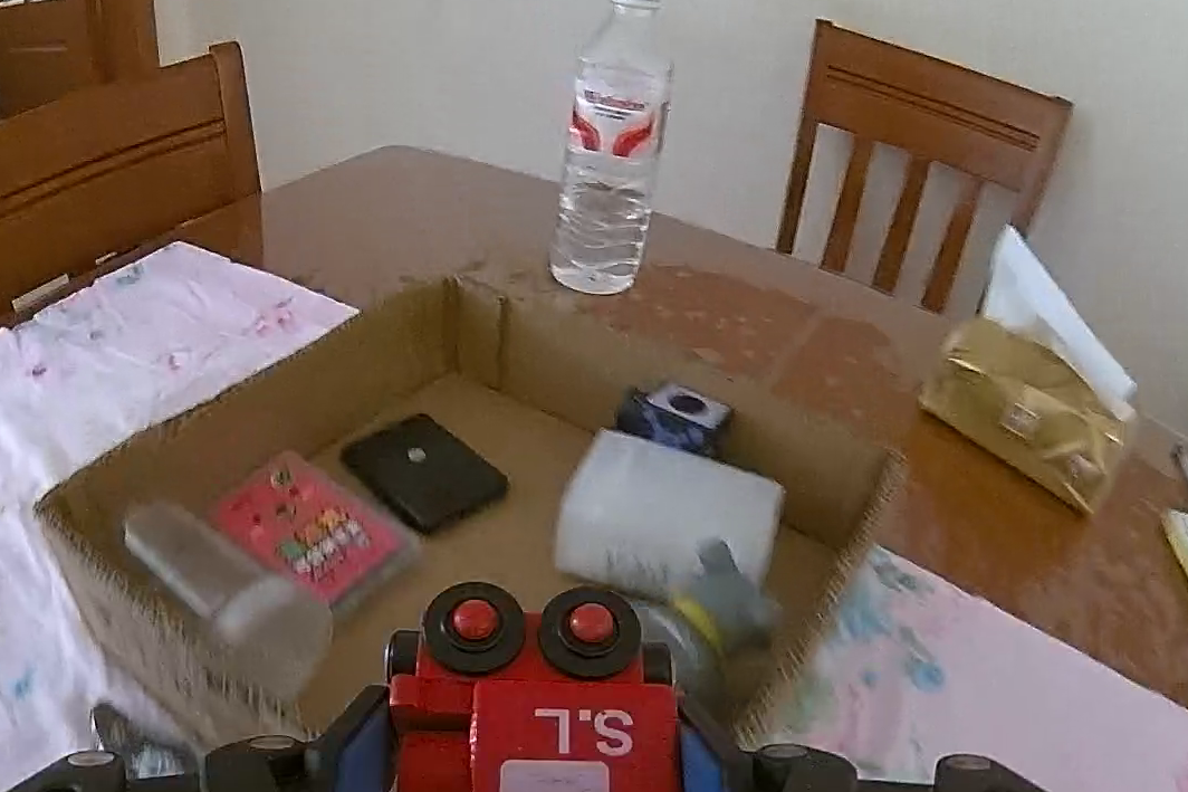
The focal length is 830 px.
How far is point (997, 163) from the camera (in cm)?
93.7
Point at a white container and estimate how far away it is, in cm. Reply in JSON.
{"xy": [643, 509], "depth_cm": 31.8}
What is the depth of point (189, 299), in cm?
52.0
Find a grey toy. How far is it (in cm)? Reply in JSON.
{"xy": [717, 616], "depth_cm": 27.0}
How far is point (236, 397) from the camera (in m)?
0.333
